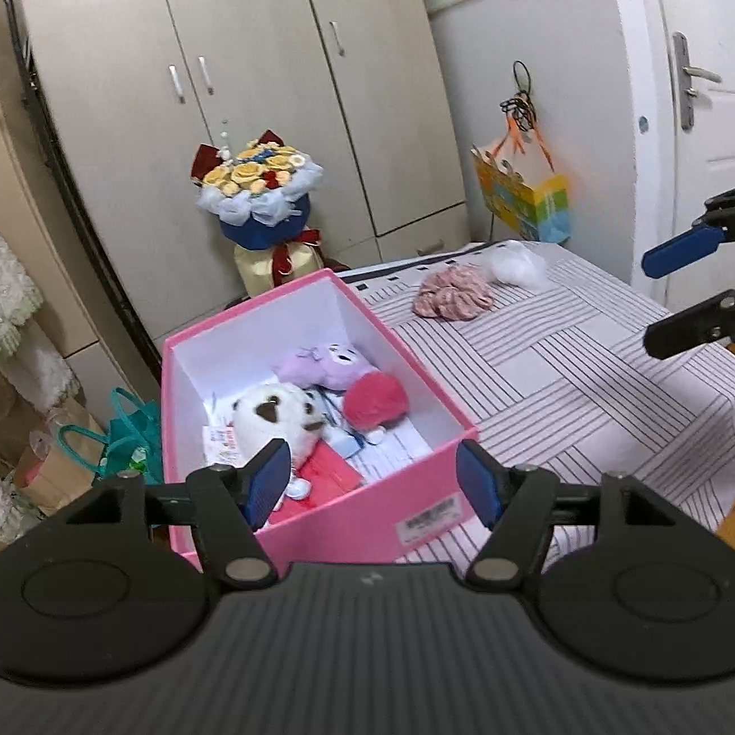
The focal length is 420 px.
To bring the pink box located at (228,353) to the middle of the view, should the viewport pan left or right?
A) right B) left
B) left
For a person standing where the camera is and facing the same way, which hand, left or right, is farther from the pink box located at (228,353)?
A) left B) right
B) right
